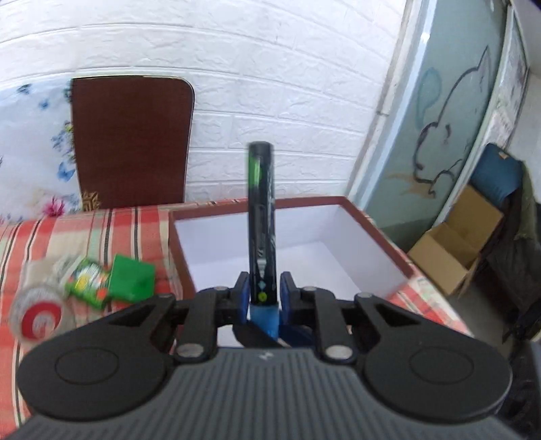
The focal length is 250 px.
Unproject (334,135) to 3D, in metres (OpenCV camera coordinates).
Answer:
(0.176, -0.205, 0.588)

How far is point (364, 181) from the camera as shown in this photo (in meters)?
0.708

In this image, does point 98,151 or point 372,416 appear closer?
point 372,416

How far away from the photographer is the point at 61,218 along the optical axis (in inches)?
13.61

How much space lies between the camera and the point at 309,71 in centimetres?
45.3

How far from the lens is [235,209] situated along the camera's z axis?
0.316 metres

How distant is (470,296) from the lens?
1.166m

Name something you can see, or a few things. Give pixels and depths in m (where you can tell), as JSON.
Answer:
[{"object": "striped cloth", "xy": [85, 234], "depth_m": 0.338}, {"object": "open brown box", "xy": [379, 234], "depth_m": 0.359}, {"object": "red cap", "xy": [37, 311]}, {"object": "cardboard box", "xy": [453, 250]}, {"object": "green carton", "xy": [112, 283], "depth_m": 0.258}, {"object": "blue cap", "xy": [265, 316], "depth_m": 0.129}]

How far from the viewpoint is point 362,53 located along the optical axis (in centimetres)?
46.9

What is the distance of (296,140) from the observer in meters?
0.550

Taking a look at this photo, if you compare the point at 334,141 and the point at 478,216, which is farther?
the point at 478,216

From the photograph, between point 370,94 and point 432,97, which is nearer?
point 370,94

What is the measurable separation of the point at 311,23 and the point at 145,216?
48.8 centimetres

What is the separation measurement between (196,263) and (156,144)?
0.215m

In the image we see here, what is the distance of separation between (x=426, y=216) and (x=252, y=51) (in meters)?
1.211

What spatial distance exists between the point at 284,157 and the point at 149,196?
0.308 metres

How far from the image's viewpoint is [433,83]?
586 mm

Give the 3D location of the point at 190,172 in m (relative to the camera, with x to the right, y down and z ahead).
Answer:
(-0.144, -0.092, 0.480)
